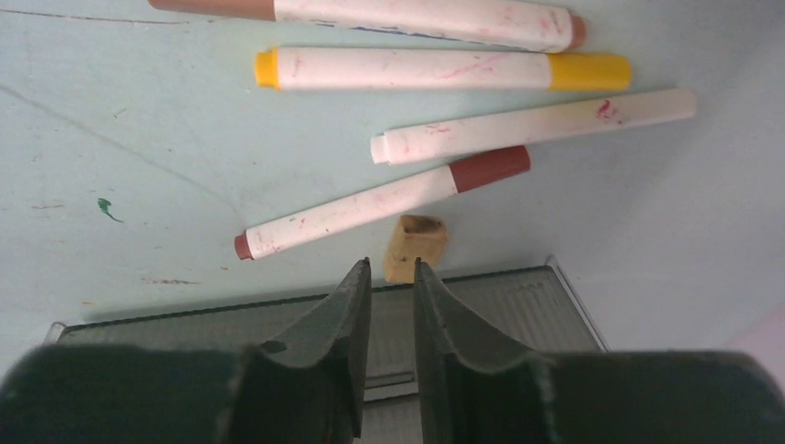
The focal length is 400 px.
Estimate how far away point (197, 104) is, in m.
0.127
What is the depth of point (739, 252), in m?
0.248
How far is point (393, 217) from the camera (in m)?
0.172
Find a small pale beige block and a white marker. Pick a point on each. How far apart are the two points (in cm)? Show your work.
Small pale beige block: pixel (420, 236), depth ~ 15.6 cm
White marker: pixel (475, 134), depth ~ 14.3 cm
Difference across the image ~ 4.1 cm
Depth difference = 15.6 - 14.3 = 1.3 cm
Straight-line distance = sqrt(difference across the image**2 + depth difference**2) = sqrt(4.1**2 + 1.3**2) = 4.3 cm
